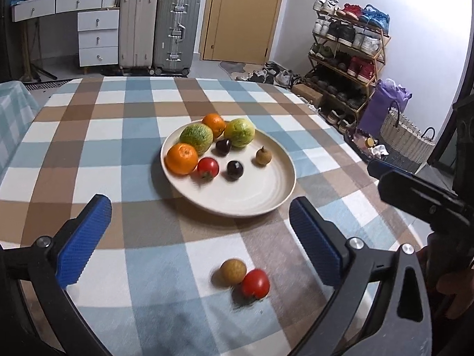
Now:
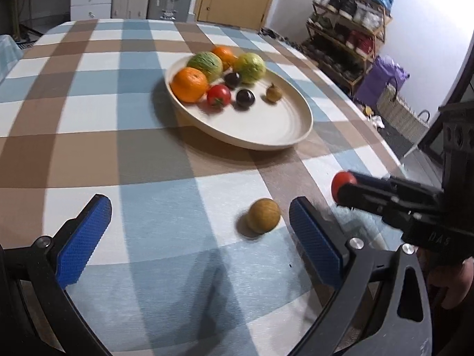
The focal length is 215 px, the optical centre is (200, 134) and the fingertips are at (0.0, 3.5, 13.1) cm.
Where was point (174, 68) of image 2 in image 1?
[169, 140]
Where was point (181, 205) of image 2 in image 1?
[172, 266]
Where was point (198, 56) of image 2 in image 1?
[190, 130]
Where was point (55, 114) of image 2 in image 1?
[69, 184]
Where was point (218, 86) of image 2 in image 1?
[207, 160]
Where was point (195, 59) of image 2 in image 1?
[187, 133]
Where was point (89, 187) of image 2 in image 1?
[100, 250]
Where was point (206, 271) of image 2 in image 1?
[190, 314]
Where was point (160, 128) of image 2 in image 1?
[157, 200]
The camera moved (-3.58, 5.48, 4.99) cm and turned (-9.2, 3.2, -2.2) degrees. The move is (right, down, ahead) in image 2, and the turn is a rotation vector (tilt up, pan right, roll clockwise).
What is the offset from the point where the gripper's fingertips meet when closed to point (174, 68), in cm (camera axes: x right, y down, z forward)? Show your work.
Same point in image 1: (169, 140)
Lens distortion: too large to triangulate
Depth ≈ 33.9 cm
Right of the camera ≈ -4.4 cm
Down from the camera ≈ -10.9 cm
From the fingertips = (right, down, depth) - fingertips = (-4.4, -10.9, 33.9) - (0.0, 3.5, 13.1) = (-4.4, -14.4, 20.8) cm
If I closed now, would that point be between the fingertips? no
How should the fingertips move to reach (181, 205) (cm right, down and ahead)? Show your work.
Same point in image 1: (172, 266)
Lens distortion: too large to triangulate
Depth ≈ 20.5 cm
Right of the camera ≈ -1.9 cm
Down from the camera ≈ 7.1 cm
From the fingertips = (right, down, depth) - fingertips = (-1.9, 7.1, 20.5) - (0.0, 3.5, 13.1) = (-1.9, 3.6, 7.4) cm
If I closed now, would that point be between the fingertips? no
